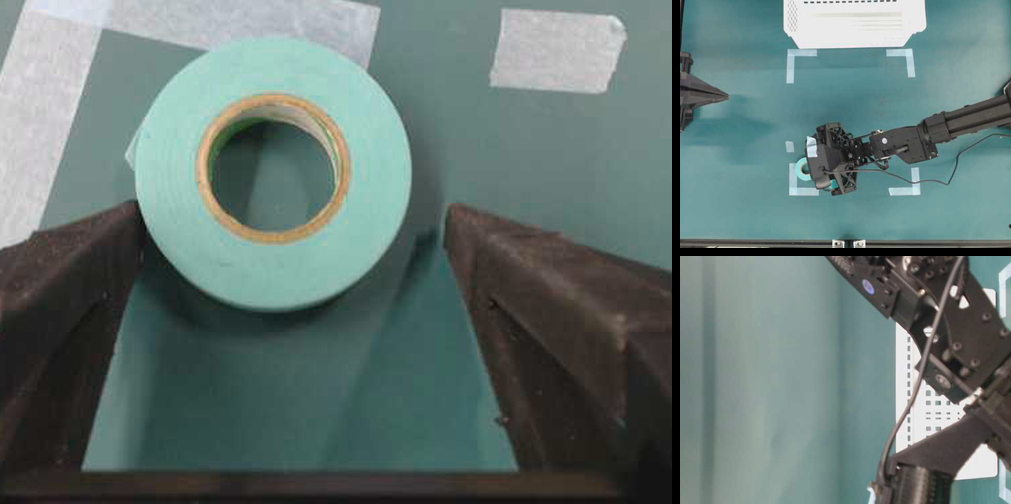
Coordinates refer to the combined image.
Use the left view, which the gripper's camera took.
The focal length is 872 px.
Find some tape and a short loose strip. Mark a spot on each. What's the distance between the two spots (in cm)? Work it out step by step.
Tape: pixel (273, 171), depth ≈ 18.0 cm
Short loose strip: pixel (558, 50), depth ≈ 18.6 cm
Difference across the image ≈ 6.6 cm
Depth difference = 18.6 − 18.0 = 0.6 cm
Total distance = √(difference across the image² + depth difference²) = √(6.6² + 0.6²) = 6.6 cm
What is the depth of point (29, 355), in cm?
10.6
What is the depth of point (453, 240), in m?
0.159
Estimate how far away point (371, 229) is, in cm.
16.5
